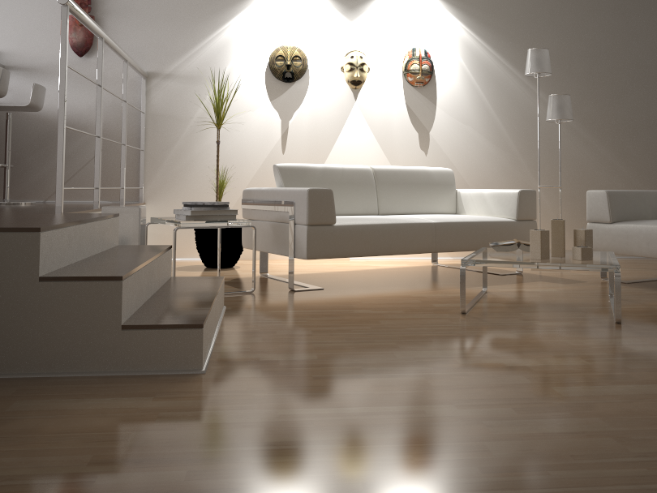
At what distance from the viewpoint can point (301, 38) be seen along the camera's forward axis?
223 inches

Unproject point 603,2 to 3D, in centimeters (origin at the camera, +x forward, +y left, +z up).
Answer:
(588, -239, 210)

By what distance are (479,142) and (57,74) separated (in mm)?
3469

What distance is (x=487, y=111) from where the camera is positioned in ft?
19.2

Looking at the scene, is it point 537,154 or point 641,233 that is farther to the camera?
point 537,154

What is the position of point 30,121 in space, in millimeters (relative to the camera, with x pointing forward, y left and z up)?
(5545, 2339, 984)

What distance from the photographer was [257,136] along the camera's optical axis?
5711mm

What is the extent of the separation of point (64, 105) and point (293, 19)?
277 centimetres

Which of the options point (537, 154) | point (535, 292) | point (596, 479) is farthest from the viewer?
point (537, 154)

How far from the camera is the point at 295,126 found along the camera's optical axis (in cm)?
573

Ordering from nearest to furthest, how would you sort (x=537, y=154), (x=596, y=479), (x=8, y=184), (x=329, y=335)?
(x=596, y=479)
(x=329, y=335)
(x=8, y=184)
(x=537, y=154)

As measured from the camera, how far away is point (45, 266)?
2.30m

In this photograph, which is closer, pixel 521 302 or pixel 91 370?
pixel 91 370

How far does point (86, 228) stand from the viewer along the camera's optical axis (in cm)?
280

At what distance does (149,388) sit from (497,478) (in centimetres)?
106

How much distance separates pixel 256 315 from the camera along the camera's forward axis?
10.8 ft

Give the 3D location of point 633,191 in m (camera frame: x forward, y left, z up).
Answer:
(4.49, -1.95, 0.35)

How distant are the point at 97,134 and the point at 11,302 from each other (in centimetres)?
208

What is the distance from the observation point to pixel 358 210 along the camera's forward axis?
15.7 ft

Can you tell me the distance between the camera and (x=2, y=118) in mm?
5522

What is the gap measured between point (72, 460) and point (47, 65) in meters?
4.66

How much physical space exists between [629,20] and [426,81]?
1.91 meters

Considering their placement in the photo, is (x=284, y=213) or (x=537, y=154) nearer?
(x=284, y=213)
